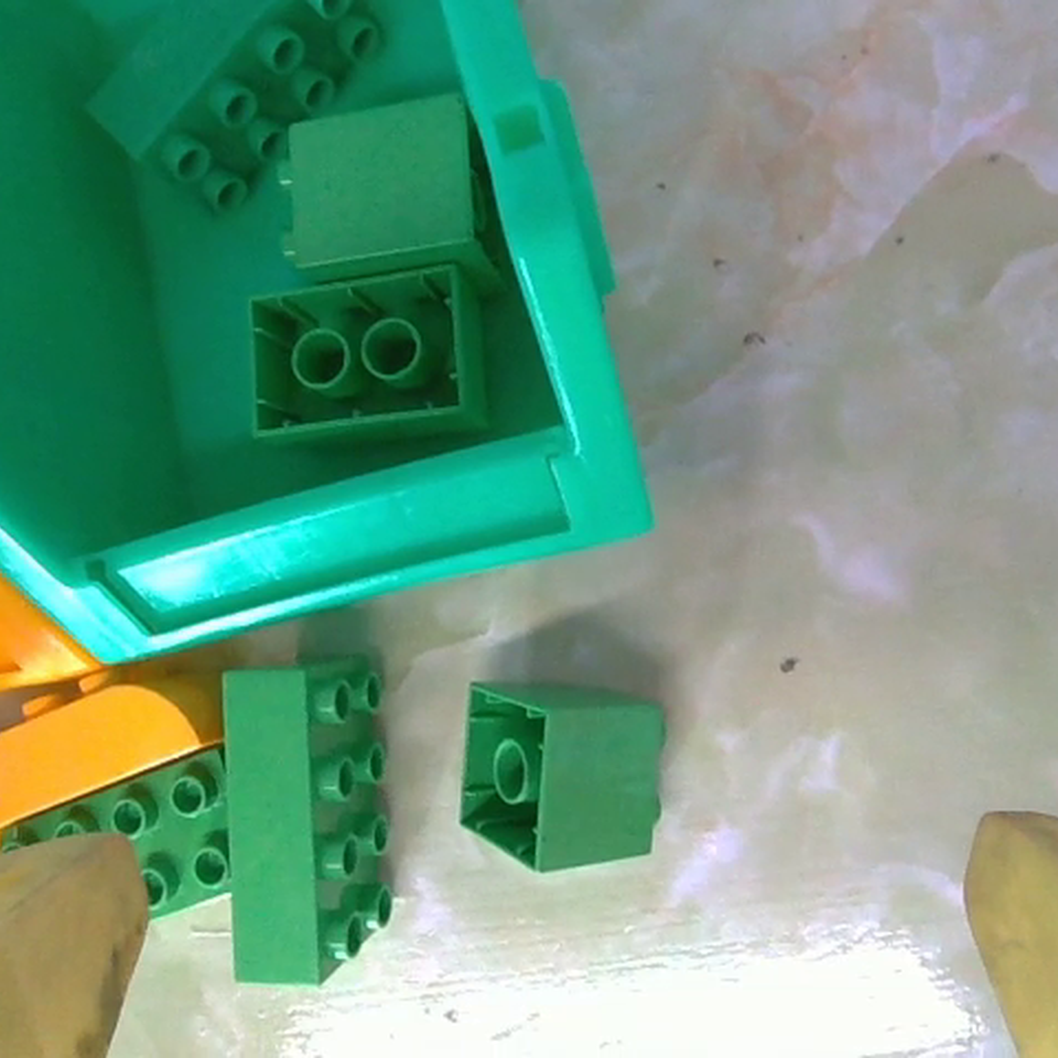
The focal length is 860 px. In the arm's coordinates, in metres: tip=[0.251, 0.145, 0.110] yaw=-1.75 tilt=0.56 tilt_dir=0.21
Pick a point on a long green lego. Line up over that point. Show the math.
Long green lego: at (300, 818)
Going straight down, the gripper lands at: (649, 740)
Offset right in the image ≈ -0.069 m
Offset up in the image ≈ -0.014 m
Image right, in the arm's axes = (cos(yaw), sin(yaw)) = (cos(-1.75), sin(-1.75)) = (-0.178, -0.984)
Image up, in the arm's axes = (-sin(yaw), cos(yaw)) = (0.984, -0.178)
Move = offset right * image right + offset up * image up = -0.069 * (-0.178, -0.984) + (-0.014) * (0.984, -0.178) = (-0.001, 0.070) m
New position = tip + move = (0.251, 0.145) + (-0.001, 0.070) = (0.250, 0.215) m
Distance to move = sqrt((-0.001)^2 + 0.070^2) = 0.070 m
Lined up to begin with (within 0.02 m)? 0.070 >= 0.02, so no
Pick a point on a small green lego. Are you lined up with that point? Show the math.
Small green lego: at (565, 772)
Going straight down, the gripper lands at: (649, 740)
Offset right in the image ≈ -0.014 m
Offset up in the image ≈ -0.005 m
Image right, in the arm's axes = (cos(yaw), sin(yaw)) = (cos(-1.75), sin(-1.75)) = (-0.178, -0.984)
Image up, in the arm's axes = (-sin(yaw), cos(yaw)) = (0.984, -0.178)
Move = offset right * image right + offset up * image up = -0.014 * (-0.178, -0.984) + (-0.005) * (0.984, -0.178) = (-0.002, 0.015) m
New position = tip + move = (0.251, 0.145) + (-0.002, 0.015) = (0.249, 0.160) m
Distance to move = sqrt((-0.002)^2 + 0.015^2) = 0.015 m
Lined up (within 0.02 m)? 0.015 < 0.02, so yes
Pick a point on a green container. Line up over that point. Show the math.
Green container: at (358, 541)
Going straight down, the gripper lands at: (649, 740)
Offset right in the image ≈ -0.051 m
Offset up in the image ≈ 0.041 m
Image right, in the arm's axes = (cos(yaw), sin(yaw)) = (cos(-1.75), sin(-1.75)) = (-0.178, -0.984)
Image up, in the arm's axes = (-sin(yaw), cos(yaw)) = (0.984, -0.178)
Move = offset right * image right + offset up * image up = -0.051 * (-0.178, -0.984) + 0.041 * (0.984, -0.178) = (0.049, 0.043) m
New position = tip + move = (0.251, 0.145) + (0.049, 0.043) = (0.300, 0.188) m
Distance to move = sqrt(0.049^2 + 0.043^2) = 0.065 m
Lined up to begin with (within 0.02 m)? 0.065 >= 0.02, so no
